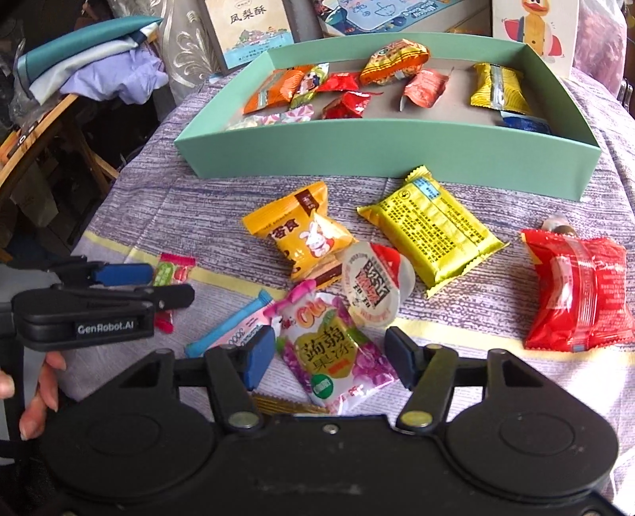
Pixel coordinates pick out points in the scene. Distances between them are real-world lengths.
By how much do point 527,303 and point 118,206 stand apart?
463 mm

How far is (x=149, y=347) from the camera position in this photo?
19.9 centimetres

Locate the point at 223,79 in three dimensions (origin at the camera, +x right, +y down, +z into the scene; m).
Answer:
(-0.188, -0.325, 0.431)

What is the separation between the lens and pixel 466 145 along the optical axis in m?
0.180

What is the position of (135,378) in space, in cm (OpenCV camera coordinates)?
(-5.6, 3.4, 6.8)

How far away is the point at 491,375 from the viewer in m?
0.068

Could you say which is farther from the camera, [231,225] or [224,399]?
[231,225]

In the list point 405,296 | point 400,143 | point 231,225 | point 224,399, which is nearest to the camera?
point 224,399

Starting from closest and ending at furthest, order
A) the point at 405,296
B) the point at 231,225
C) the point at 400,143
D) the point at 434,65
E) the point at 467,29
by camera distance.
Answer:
1. the point at 405,296
2. the point at 400,143
3. the point at 231,225
4. the point at 434,65
5. the point at 467,29

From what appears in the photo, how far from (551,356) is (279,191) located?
24.4 centimetres

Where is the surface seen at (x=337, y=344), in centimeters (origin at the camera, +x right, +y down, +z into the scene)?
(0.5, 4.6, 16.1)

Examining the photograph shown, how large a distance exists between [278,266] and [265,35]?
0.510 m

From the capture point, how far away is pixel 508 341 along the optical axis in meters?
0.146

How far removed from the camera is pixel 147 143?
40.1 centimetres

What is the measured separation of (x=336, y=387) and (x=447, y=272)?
0.297 ft

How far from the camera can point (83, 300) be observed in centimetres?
12.0

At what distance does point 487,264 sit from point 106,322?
22.9 cm

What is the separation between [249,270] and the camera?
217 mm

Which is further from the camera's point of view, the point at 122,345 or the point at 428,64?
the point at 428,64

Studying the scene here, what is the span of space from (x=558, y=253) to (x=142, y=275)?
1.026 feet

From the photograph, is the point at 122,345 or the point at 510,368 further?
the point at 122,345

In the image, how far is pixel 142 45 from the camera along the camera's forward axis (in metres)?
0.347

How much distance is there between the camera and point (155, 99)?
588mm
